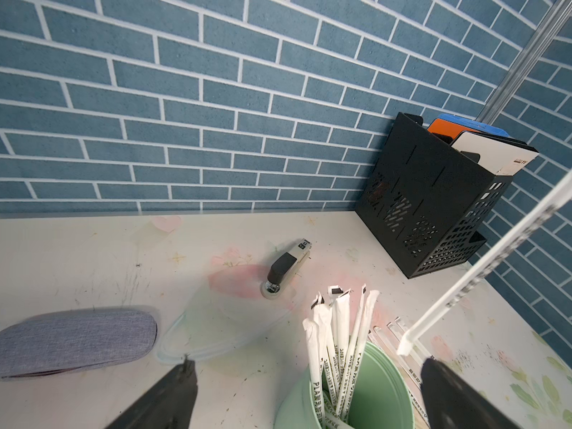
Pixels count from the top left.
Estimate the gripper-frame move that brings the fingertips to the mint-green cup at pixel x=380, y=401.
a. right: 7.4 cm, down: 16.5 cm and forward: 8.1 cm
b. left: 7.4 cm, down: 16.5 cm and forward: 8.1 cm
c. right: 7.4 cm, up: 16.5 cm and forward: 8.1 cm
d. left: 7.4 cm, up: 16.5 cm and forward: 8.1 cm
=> a
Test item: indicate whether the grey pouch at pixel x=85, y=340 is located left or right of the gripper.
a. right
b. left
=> b
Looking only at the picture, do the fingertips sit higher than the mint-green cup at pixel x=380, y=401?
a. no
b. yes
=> b
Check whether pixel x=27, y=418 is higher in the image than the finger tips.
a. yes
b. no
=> b
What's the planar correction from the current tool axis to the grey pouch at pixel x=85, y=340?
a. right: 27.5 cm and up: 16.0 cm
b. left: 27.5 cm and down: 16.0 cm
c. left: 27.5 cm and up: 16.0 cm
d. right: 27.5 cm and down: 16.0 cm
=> b
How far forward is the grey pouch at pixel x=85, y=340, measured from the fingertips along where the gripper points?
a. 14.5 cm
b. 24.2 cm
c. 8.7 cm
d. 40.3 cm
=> a
